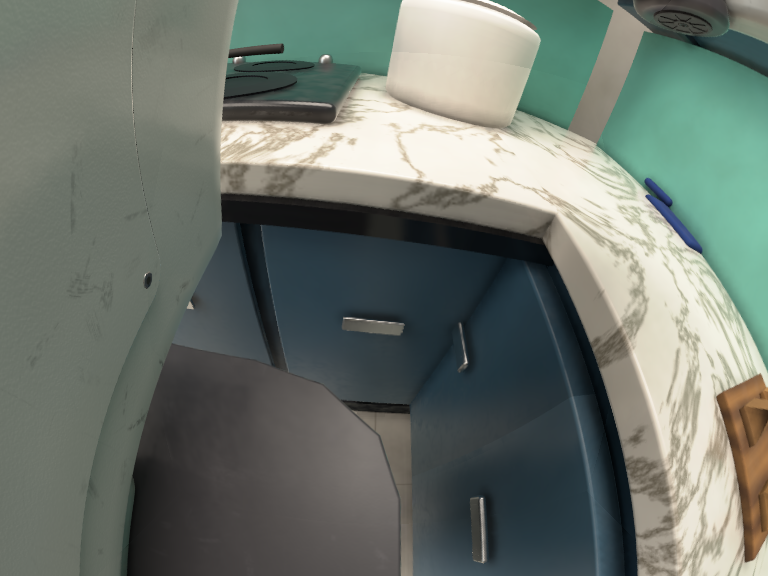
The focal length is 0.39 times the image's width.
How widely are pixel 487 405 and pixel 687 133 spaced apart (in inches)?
37.90

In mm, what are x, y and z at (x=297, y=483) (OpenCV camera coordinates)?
(-47, 107, 135)

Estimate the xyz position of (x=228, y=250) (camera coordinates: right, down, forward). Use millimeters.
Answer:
(-257, -62, 449)

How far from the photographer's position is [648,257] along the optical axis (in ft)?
1.12

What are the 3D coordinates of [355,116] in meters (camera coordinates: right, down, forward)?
(-0.048, -0.289, 0.449)

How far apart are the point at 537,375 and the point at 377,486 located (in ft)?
0.92

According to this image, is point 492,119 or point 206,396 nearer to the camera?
point 206,396

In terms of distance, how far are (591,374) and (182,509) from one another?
411 millimetres

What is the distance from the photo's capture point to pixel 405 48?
18.96 inches

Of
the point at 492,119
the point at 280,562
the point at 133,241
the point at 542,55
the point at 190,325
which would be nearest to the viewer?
the point at 133,241

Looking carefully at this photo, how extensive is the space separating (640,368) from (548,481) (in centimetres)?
17.3

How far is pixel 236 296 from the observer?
21.21 inches

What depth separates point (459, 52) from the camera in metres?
0.43

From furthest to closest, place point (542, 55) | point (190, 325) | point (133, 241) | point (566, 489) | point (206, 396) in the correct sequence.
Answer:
point (542, 55) → point (190, 325) → point (566, 489) → point (206, 396) → point (133, 241)

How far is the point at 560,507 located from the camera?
229mm

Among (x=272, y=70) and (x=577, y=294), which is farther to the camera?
(x=272, y=70)

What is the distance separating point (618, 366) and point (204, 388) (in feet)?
1.13

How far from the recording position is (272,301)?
23.12 inches

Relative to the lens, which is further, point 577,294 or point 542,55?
point 542,55

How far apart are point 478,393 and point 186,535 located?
48.8 cm

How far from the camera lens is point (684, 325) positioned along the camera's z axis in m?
0.25

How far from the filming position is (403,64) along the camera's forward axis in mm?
507

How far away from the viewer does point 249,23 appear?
63.2 cm
